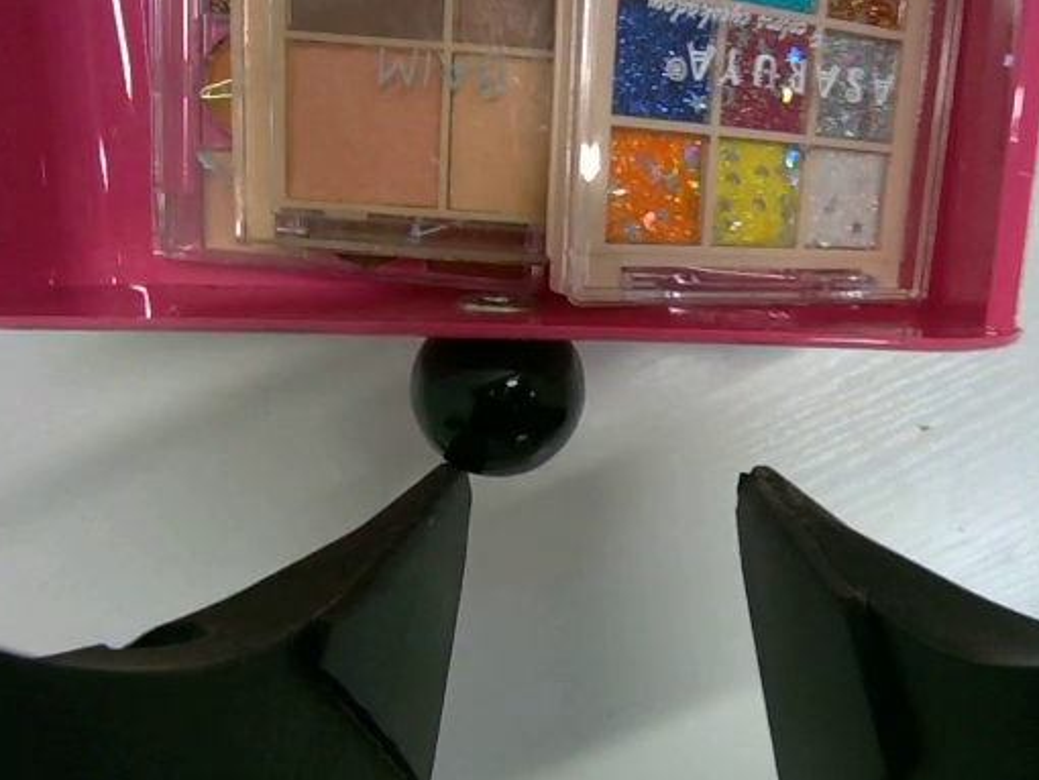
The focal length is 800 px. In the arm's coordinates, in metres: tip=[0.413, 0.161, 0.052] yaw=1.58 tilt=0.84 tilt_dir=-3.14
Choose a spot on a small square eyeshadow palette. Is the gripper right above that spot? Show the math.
Small square eyeshadow palette: pixel (754, 117)
Spot straight below the gripper: (604, 442)
Offset right in the image ~ 0.026 m
Offset up in the image ~ 0.063 m
Image right, in the arm's axes = (cos(yaw), sin(yaw)) = (cos(1.58), sin(1.58)) = (-0.009, 1.000)
Image up, in the arm's axes = (-sin(yaw), cos(yaw)) = (-1.000, -0.009)
Move = offset right * image right + offset up * image up = 0.026 * (-0.009, 1.000) + 0.063 * (-1.000, -0.009) = (-0.063, 0.025) m
New position = tip + move = (0.413, 0.161) + (-0.063, 0.025) = (0.350, 0.186) m
Length of the move = sqrt((-0.063)**2 + 0.025**2) = 0.068 m
Lined up (within 0.02 m)? 0.068 >= 0.02, so no
